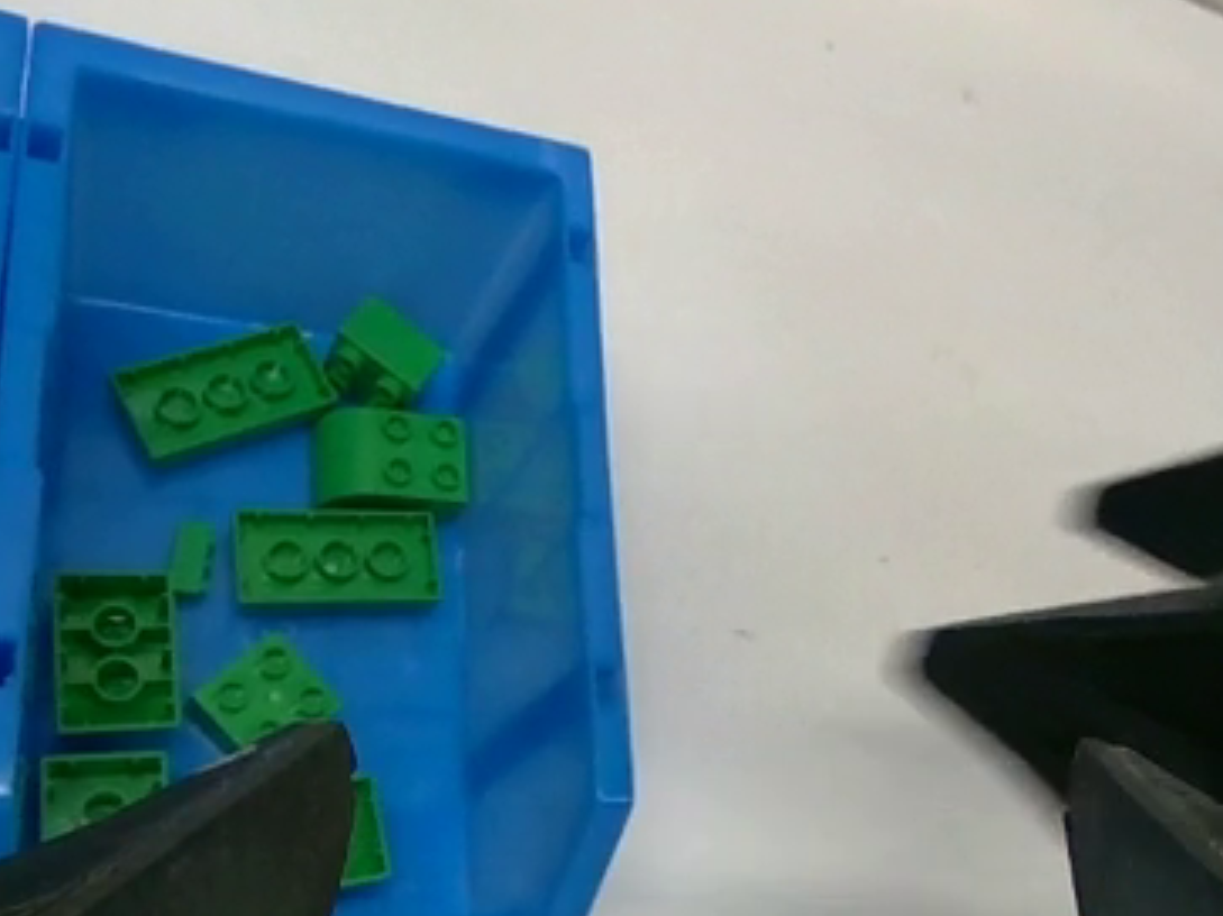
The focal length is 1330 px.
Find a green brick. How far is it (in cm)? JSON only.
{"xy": [227, 392], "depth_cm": 42.6}
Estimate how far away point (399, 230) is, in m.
0.409
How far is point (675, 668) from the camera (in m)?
0.485
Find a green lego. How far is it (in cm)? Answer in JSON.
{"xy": [116, 621], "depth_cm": 38.4}
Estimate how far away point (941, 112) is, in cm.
66.1
